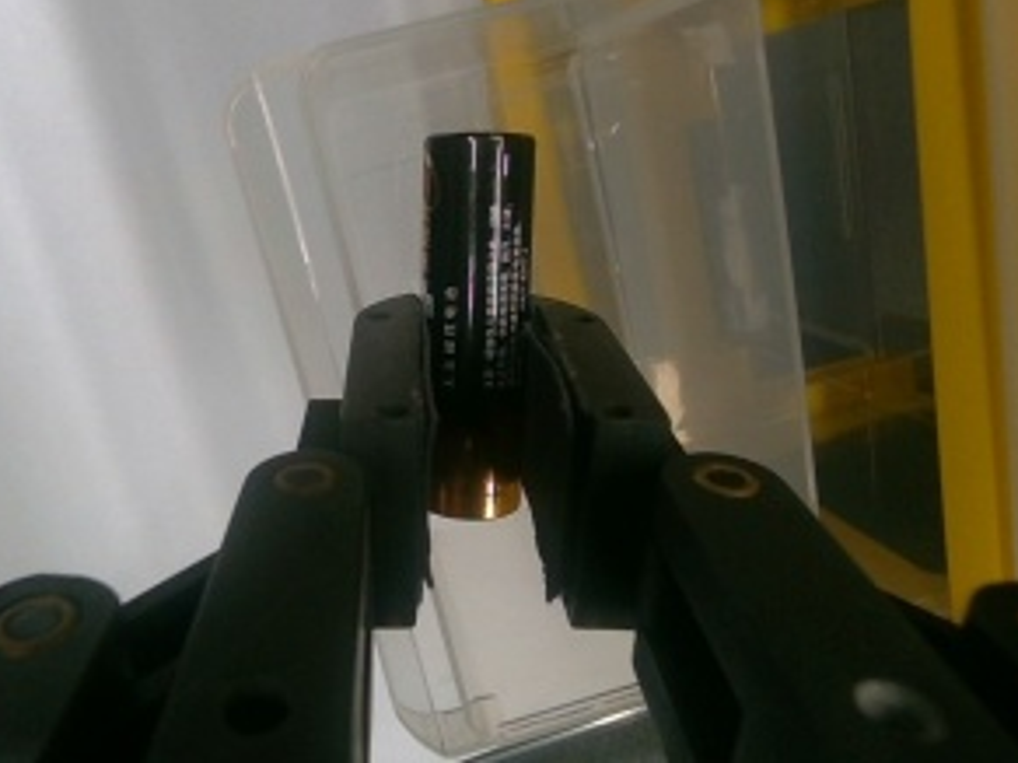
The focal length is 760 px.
Q1. Any idea how wide the black-and-copper battery is, in inches?
A1. 0.5 inches

Q2. Need depth of the black-and-copper battery from the camera. In inches, please.
A2. 3.9 inches

Q3. Along whichever side is longest, how long is the black-and-copper battery, in inches?
A3. 2.1 inches

